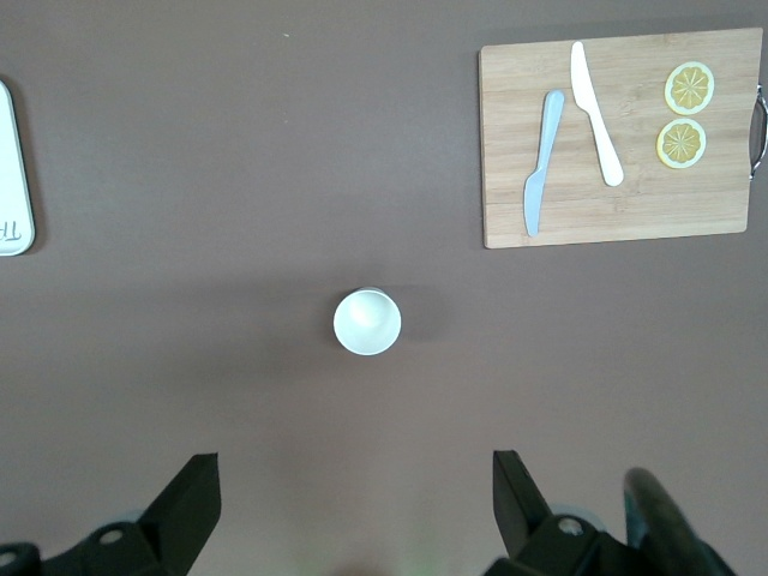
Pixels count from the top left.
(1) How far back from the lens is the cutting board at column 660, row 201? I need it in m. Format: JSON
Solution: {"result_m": 0.572}
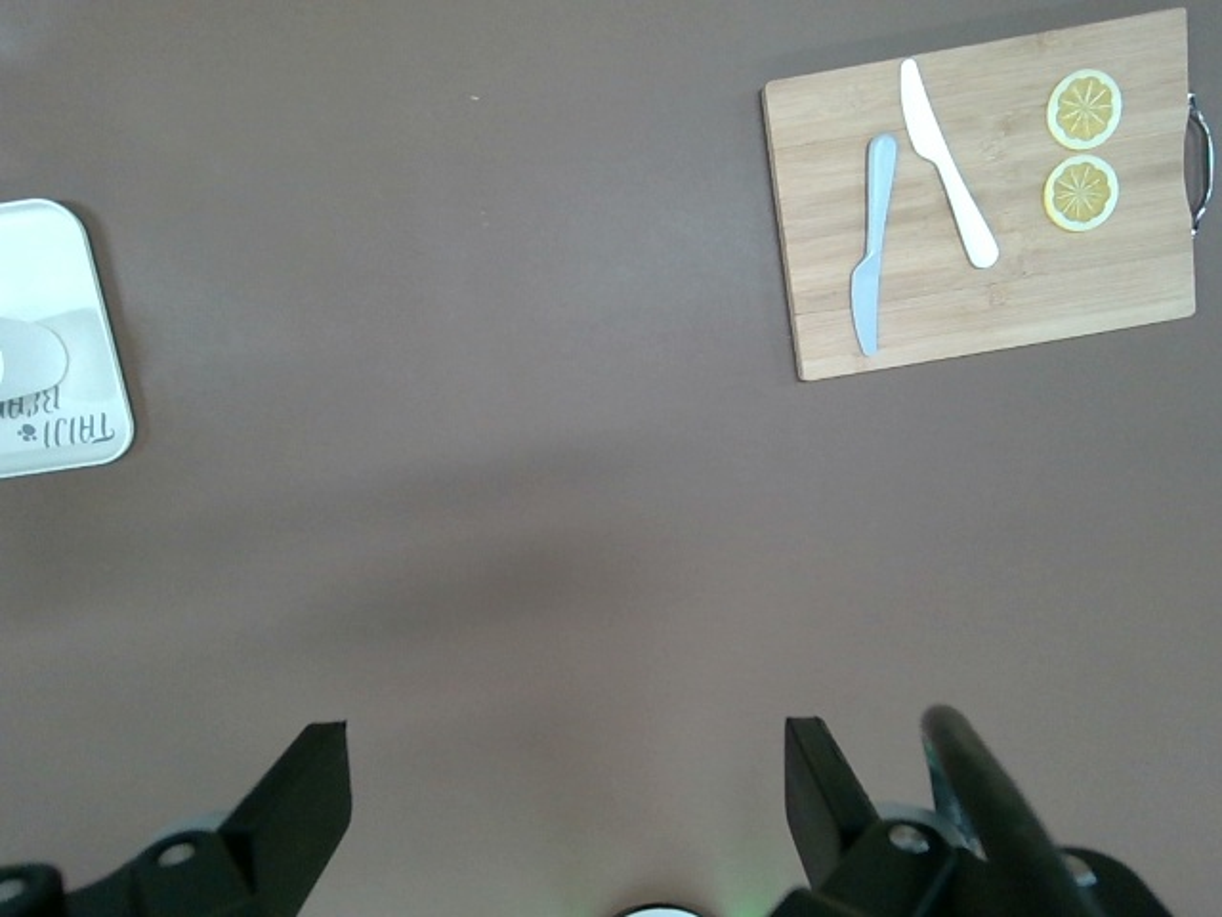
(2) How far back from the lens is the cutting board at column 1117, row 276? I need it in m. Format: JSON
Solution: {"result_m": 0.600}
